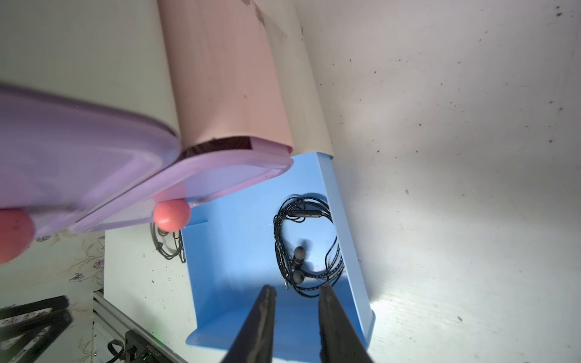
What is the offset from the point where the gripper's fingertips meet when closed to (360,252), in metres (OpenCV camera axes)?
(0.063, 0.013, 0.096)

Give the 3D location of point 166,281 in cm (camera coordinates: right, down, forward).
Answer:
(-22.2, 16.6, 35.9)

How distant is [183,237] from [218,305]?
0.09 metres

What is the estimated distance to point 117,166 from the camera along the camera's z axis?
73 millimetres

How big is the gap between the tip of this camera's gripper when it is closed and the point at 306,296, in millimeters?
115

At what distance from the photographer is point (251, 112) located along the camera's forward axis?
9.3 cm

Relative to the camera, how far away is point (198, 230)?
10.40 inches

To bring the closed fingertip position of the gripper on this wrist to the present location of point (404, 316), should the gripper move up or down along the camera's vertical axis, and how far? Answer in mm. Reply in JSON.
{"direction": "down", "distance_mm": 57}

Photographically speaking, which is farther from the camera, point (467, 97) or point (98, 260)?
point (98, 260)

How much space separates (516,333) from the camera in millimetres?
139

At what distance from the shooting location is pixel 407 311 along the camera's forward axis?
172 millimetres

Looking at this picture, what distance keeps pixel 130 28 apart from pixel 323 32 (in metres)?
0.20

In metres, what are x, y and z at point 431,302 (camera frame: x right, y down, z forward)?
(0.112, 0.091, 0.164)

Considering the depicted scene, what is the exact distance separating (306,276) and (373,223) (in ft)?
0.28

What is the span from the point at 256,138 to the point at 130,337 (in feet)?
1.74

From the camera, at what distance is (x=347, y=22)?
20.1 cm

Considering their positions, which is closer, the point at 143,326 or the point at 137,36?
the point at 137,36

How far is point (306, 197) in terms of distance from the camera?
0.21m

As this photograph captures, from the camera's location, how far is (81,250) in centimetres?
51.8

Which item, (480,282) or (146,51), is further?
(480,282)

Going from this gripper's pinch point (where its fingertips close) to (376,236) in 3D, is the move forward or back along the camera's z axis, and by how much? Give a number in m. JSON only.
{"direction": "forward", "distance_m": 0.089}

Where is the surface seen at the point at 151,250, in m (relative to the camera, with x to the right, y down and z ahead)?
(-0.271, 0.125, 0.391)

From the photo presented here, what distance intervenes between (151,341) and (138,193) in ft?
1.41

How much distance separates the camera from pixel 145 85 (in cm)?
6.2

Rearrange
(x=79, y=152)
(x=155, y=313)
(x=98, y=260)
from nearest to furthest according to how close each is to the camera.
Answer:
(x=79, y=152)
(x=155, y=313)
(x=98, y=260)

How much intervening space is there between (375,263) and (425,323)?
2.13 inches

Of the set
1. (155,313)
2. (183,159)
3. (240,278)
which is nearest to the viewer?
(183,159)
